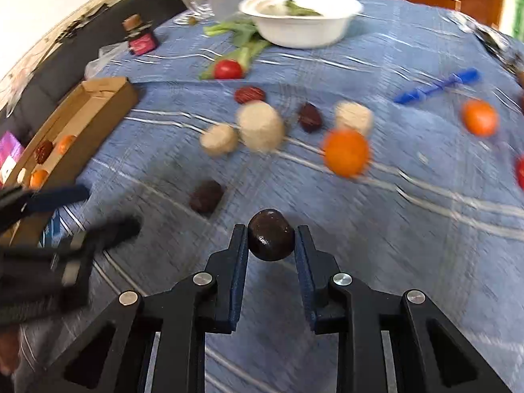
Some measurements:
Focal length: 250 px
Question: Estimate the distance that separates the white chunk at (262,127) and the red tomato at (228,69).
Answer: 0.115 m

Question: Pick the farther one: the white chunk at (262,127) or the red tomato at (228,69).
Answer: The red tomato is further.

Question: How far is it from the bowl at (282,29) over to the dark jar at (142,40)?
Answer: Estimated: 0.325 m.

Question: What width must the gripper clear to close on the white chunk at (262,127)?
Answer: I'd estimate 0.032 m.

